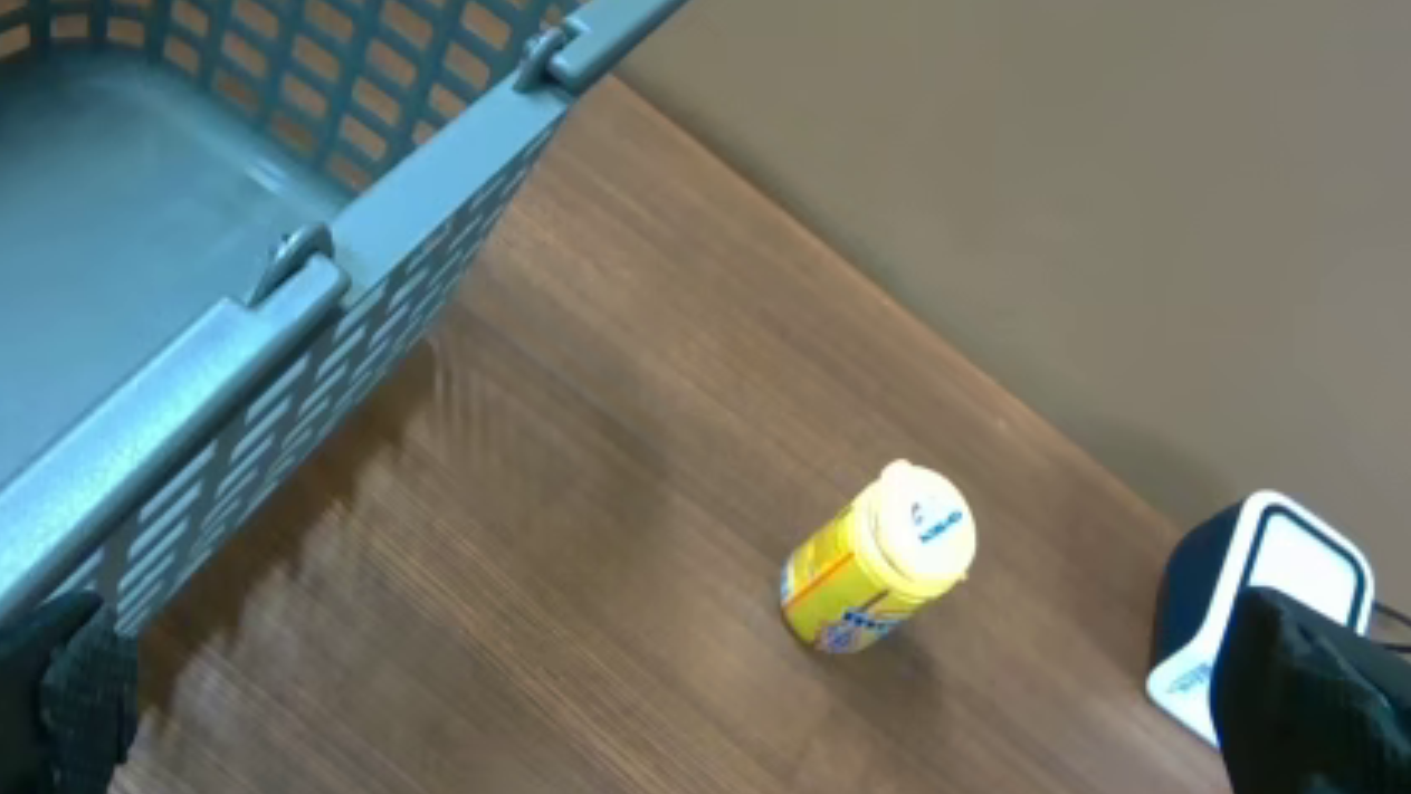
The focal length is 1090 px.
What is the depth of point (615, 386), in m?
0.583
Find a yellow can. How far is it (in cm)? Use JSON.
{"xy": [879, 564], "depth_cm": 47.4}
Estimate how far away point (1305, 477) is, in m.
0.667
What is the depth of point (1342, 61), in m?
0.553
